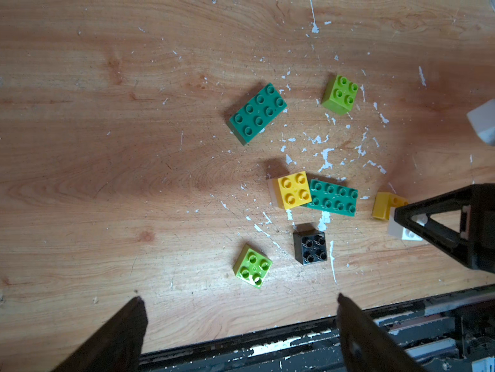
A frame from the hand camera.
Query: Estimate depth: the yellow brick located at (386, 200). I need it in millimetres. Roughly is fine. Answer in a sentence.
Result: In this image, the depth of the yellow brick located at (386, 200) is roughly 276 mm.
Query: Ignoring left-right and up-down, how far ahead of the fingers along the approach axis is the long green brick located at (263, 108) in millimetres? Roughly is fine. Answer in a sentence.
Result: Ignoring sideways offset, the long green brick located at (263, 108) is ahead of the fingertips along the tool axis by 189 mm.
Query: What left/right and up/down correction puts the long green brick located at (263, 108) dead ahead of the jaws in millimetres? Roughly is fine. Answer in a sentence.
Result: To line the gripper up with the long green brick located at (263, 108), it should move 28 mm right and 52 mm up.
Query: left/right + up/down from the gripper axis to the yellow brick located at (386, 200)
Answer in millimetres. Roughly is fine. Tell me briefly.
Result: It's 190 mm right and 52 mm down.
